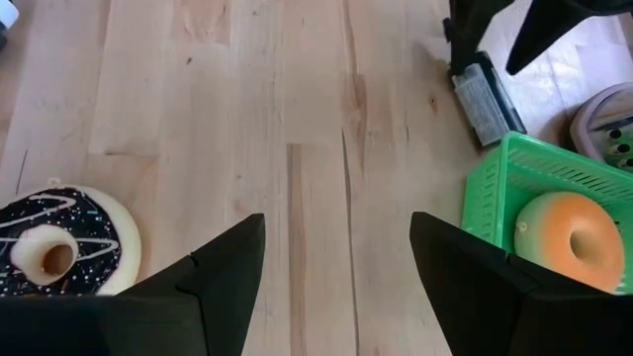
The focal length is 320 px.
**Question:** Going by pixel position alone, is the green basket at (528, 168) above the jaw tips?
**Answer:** yes

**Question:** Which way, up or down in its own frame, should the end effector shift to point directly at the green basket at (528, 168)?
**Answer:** down

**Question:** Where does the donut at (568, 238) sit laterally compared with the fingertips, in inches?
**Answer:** right 6.9 in

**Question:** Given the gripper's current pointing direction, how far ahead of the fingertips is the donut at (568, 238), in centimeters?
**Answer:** around 10.7 cm

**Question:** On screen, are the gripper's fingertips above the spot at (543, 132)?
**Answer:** no

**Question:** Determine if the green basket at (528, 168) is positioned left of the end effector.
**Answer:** no

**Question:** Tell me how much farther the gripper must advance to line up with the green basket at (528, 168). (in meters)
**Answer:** around 0.129 m

